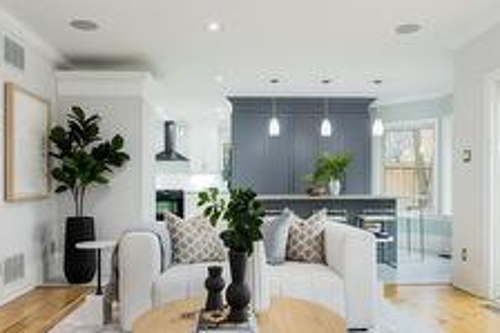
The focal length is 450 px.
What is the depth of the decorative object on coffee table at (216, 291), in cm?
218.2
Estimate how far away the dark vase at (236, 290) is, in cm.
204.5
